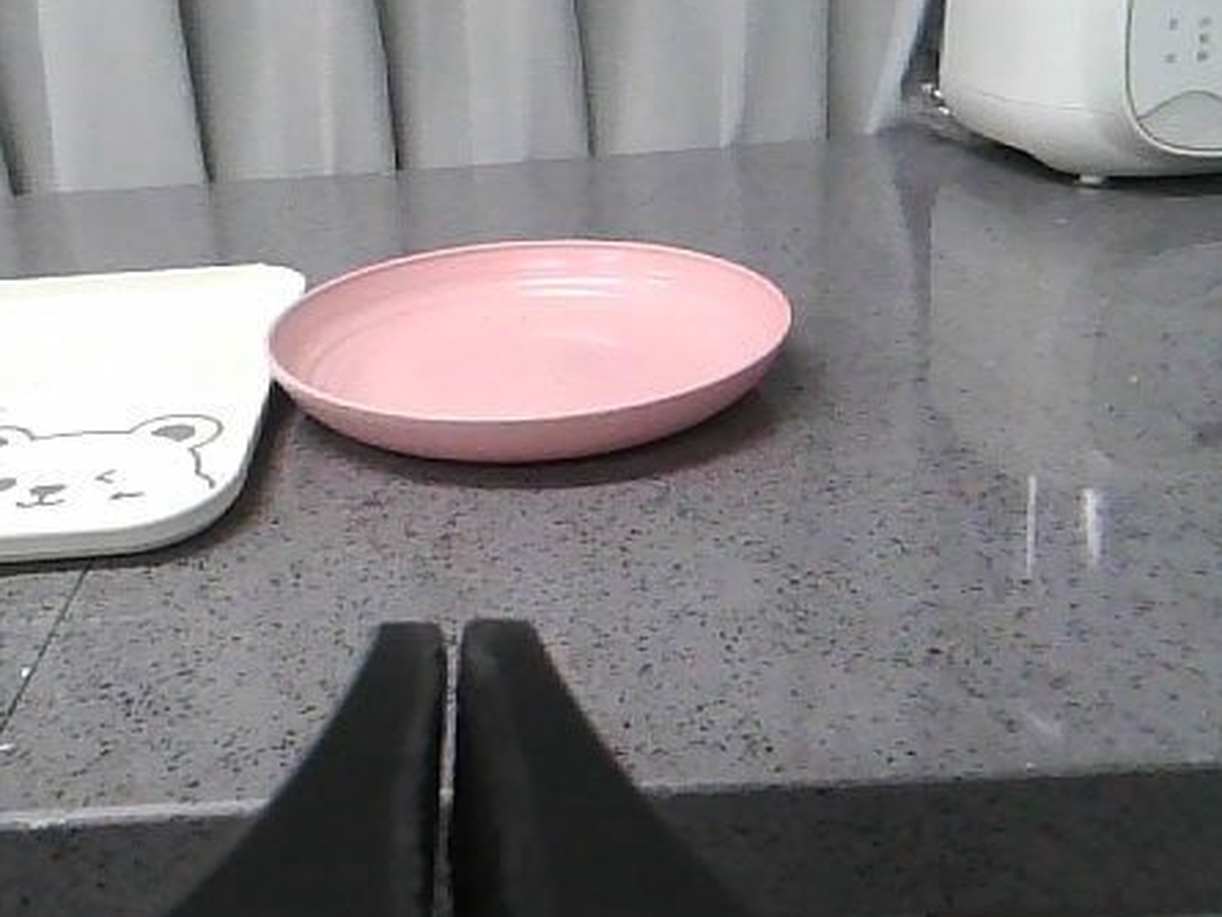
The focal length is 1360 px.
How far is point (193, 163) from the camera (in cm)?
90.6
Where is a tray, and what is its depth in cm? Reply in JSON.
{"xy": [12, 418], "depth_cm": 52.1}
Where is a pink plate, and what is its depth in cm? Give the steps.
Position in the image: (495, 350)
Edges: (270, 351), (775, 351)
Span in pixels = 775 - 270 = 505 px
True span ≈ 18.6 cm
Depth = focal length × true span / span in pixels = 1360 × 18.6 / 505 = 50.1 cm
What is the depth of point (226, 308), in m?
0.616
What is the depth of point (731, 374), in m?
0.447
